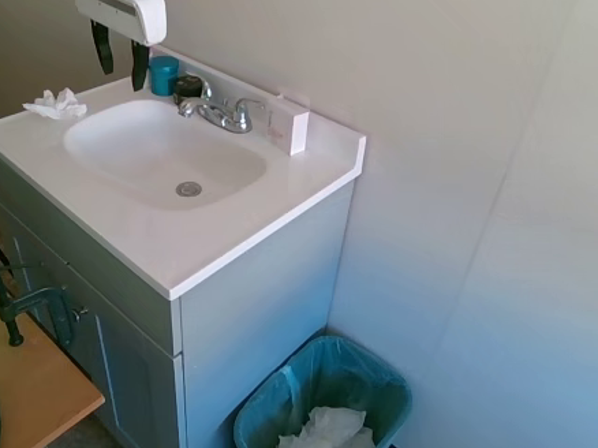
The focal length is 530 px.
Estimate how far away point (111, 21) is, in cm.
85.1
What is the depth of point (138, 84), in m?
0.895
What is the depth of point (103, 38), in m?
0.909
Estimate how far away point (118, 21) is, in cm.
83.8
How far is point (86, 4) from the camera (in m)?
0.881
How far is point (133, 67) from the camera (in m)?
0.874
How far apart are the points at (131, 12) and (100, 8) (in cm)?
8.5
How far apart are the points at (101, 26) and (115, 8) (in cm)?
7.7
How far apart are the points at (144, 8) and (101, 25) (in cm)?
15.0
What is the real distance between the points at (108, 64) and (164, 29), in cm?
17.3
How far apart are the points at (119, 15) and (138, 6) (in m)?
0.067
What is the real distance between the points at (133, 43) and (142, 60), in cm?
3.4
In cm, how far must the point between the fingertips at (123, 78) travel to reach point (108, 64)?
4.2
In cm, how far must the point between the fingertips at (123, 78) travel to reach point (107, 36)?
7.5
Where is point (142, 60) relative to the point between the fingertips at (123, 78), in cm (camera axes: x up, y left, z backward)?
1.7, -4.4, 5.9
